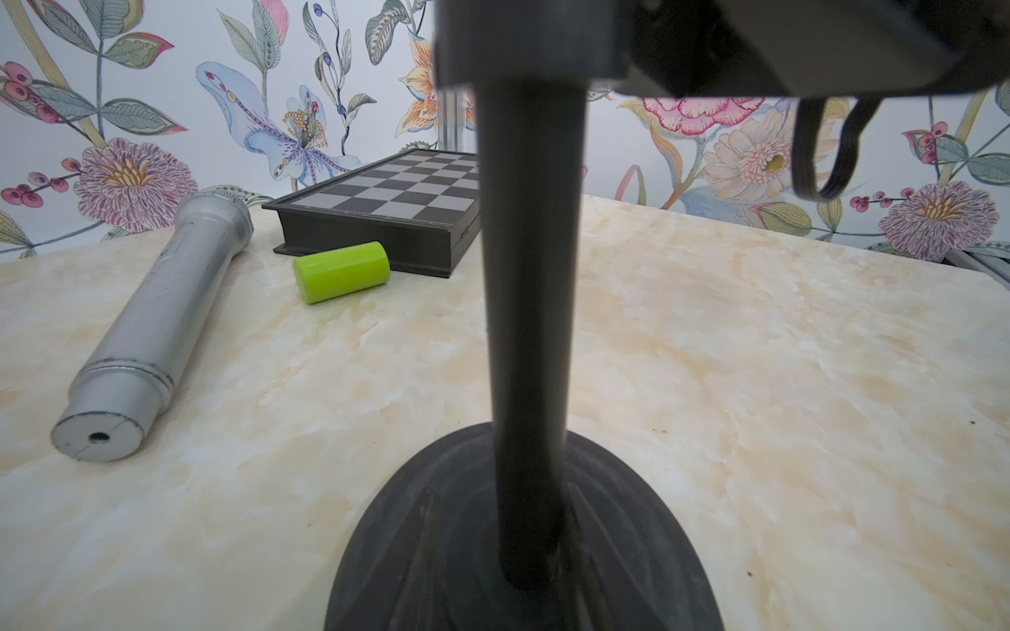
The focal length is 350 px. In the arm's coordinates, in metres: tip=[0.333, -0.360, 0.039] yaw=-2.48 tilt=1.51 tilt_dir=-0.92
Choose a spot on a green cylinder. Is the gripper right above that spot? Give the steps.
Green cylinder: pixel (345, 270)
Spot straight below the gripper: (493, 583)
Offset right in the picture ≈ -0.103 m
Offset up in the picture ≈ 0.161 m
Picture right, in the arm's axes = (cos(yaw), sin(yaw)) = (cos(-2.48), sin(-2.48)) = (-0.789, -0.614)
Picture up, in the arm's axes = (-sin(yaw), cos(yaw)) = (0.614, -0.789)
Move = offset right × picture right + offset up × picture up = -0.103 × (-0.789, -0.614) + 0.161 × (0.614, -0.789) = (0.180, -0.064) m
Goal = tip + move = (0.333, -0.360) + (0.180, -0.064) = (0.513, -0.424) m
Distance to move = √(0.180² + (-0.064)²) = 0.191 m
Lined up (within 0.02 m)? 0.191 ≥ 0.02, so no
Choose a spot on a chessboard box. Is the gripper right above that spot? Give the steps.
Chessboard box: pixel (355, 209)
Spot straight below the gripper: (493, 583)
Offset right in the picture ≈ -0.119 m
Offset up in the picture ≈ 0.236 m
Picture right, in the arm's axes = (cos(yaw), sin(yaw)) = (cos(-2.48), sin(-2.48)) = (-0.789, -0.614)
Picture up, in the arm's axes = (-sin(yaw), cos(yaw)) = (0.614, -0.789)
Move = offset right × picture right + offset up × picture up = -0.119 × (-0.789, -0.614) + 0.236 × (0.614, -0.789) = (0.239, -0.113) m
Goal = tip + move = (0.333, -0.360) + (0.239, -0.113) = (0.572, -0.473) m
Distance to move = √(0.239² + (-0.113)²) = 0.264 m
Lined up (within 0.02 m)? 0.264 ≥ 0.02, so no
